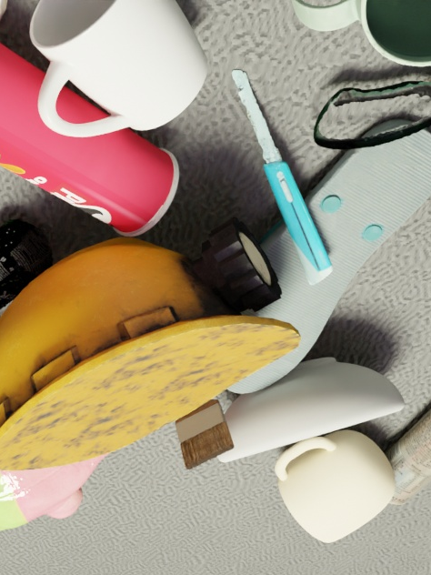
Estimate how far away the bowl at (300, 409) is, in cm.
77.9
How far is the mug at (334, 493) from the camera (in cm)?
87.9
